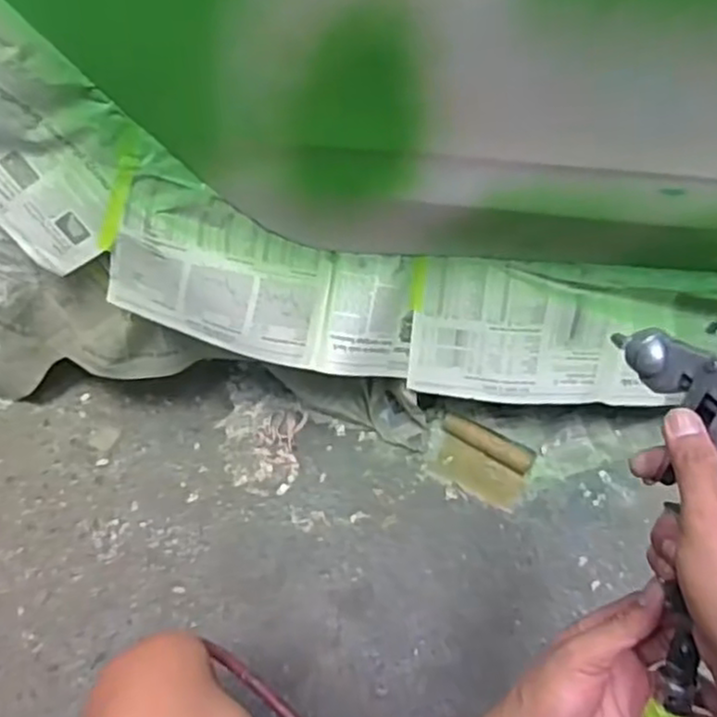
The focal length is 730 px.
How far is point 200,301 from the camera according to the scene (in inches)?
34.68

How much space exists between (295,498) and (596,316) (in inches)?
18.94

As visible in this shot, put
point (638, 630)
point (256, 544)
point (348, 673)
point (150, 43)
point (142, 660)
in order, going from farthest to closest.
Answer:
point (256, 544) > point (348, 673) > point (150, 43) > point (142, 660) > point (638, 630)

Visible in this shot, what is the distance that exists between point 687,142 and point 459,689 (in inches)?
26.60

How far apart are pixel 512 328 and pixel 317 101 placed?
0.401 metres

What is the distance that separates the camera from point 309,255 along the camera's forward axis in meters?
0.918

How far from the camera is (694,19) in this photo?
671mm

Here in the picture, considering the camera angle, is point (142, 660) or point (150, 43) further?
point (150, 43)

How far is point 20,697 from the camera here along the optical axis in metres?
0.868

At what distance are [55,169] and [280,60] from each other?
28.7 cm

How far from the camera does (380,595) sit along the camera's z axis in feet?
3.078

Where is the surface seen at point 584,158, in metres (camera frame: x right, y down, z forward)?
(0.242, -0.215, 0.779)

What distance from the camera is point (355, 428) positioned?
3.610 feet

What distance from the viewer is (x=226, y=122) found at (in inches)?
29.78

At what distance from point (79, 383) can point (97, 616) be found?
1.241 feet

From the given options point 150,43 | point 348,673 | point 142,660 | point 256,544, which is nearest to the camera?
point 142,660

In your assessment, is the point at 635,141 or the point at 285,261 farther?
the point at 285,261

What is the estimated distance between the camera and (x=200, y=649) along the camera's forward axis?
25.84 inches

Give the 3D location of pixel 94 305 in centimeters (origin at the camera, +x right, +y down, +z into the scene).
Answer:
(-34.6, -7.0, 94.9)

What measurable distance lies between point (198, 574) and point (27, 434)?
0.354 meters

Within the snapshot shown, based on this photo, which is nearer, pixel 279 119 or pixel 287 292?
pixel 279 119

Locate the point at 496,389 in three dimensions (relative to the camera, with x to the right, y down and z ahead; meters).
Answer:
(0.188, 0.043, 0.994)

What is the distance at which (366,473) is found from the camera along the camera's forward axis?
1049 millimetres
